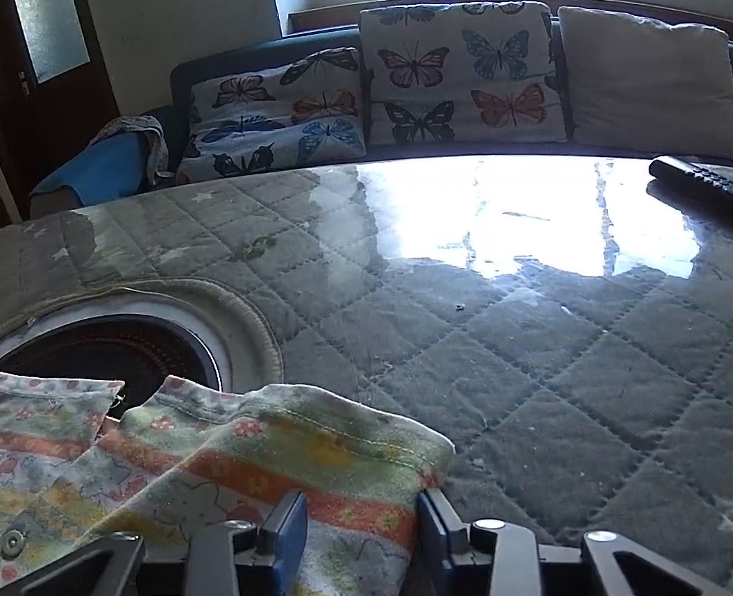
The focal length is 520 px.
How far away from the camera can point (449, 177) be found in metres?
0.41

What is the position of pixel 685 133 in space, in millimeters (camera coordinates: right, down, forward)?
(979, -552, 1331)

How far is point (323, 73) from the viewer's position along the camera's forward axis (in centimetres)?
158.6

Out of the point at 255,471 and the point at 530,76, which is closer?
the point at 255,471

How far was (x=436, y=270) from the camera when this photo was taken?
0.30 metres

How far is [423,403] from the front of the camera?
213 millimetres

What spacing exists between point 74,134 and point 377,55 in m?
1.69

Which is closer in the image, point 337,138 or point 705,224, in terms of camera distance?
point 705,224

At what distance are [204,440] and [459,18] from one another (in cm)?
157.0

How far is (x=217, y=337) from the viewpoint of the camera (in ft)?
0.91

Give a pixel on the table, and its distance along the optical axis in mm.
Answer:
[570,383], 210 mm

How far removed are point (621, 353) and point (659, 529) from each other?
0.10 m

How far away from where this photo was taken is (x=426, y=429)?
18.2 cm

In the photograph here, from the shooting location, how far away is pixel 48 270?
0.41 meters

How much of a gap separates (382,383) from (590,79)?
1553mm

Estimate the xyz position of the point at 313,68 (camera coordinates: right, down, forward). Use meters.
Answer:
(-0.170, -0.764, 1.586)

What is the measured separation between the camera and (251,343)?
0.27 m

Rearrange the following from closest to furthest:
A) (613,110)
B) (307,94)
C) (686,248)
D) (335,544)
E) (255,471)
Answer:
(335,544)
(255,471)
(686,248)
(613,110)
(307,94)
